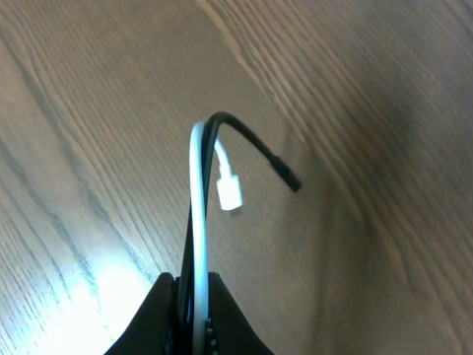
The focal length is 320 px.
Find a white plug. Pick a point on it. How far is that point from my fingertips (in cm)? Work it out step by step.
Where the fingertips would meet: at (187, 291), depth: about 9.5 cm
White plug: at (229, 189), depth: about 30.1 cm
Ahead = object depth - fingertip depth = 30.1 - 9.5 = 20.6 cm
Right of the fingertips: about 3.7 cm
Down from the fingertips: about -2.3 cm
Straight-line distance = sqrt(ahead^2 + right^2 + down^2) = sqrt(20.6^2 + 3.7^2 + (-2.3)^2) = 21.1 cm
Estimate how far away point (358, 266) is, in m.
0.28
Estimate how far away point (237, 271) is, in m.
0.29
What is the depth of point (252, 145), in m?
0.31
